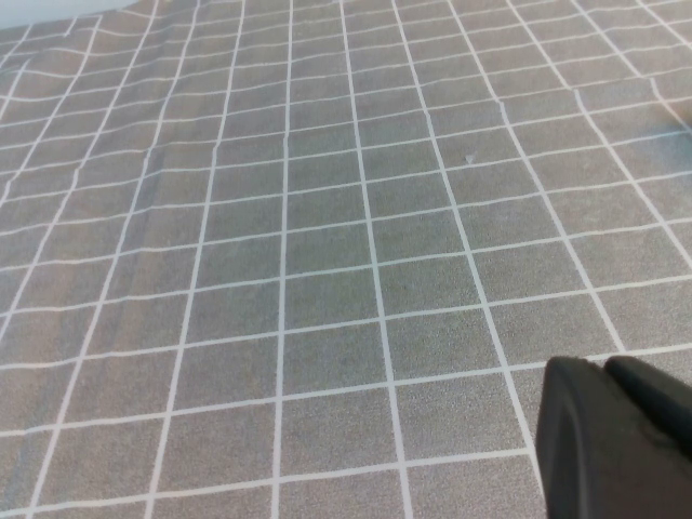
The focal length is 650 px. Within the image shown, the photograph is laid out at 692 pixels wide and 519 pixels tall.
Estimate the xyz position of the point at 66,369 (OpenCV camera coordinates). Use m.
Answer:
(-0.131, 0.045, 0.314)

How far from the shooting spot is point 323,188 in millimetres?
403

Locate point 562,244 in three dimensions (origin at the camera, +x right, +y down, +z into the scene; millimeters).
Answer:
(112, -15, 336)

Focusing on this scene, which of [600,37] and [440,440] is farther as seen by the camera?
[600,37]

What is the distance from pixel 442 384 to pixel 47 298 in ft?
0.717

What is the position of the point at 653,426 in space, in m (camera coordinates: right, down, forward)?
(0.041, 0.020, 0.088)

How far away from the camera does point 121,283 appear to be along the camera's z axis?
0.358 metres

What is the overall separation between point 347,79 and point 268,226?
0.623ft

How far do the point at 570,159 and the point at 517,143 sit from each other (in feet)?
0.118

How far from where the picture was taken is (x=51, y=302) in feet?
1.159

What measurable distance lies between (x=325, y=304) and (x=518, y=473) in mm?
124

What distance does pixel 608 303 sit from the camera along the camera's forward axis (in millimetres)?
302

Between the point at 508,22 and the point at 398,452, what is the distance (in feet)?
1.412

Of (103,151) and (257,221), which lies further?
(103,151)

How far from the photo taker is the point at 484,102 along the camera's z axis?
459mm

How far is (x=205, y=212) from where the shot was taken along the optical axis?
39.9cm

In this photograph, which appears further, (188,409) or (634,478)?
(188,409)

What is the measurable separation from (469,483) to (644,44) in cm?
39.7

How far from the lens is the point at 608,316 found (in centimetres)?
29.6

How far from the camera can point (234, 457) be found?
0.264 meters

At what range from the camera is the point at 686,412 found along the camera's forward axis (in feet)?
0.297

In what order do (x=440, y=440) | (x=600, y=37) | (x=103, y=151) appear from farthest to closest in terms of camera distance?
1. (x=600, y=37)
2. (x=103, y=151)
3. (x=440, y=440)

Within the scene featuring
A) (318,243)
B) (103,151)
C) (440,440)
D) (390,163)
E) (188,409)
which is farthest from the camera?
(103,151)
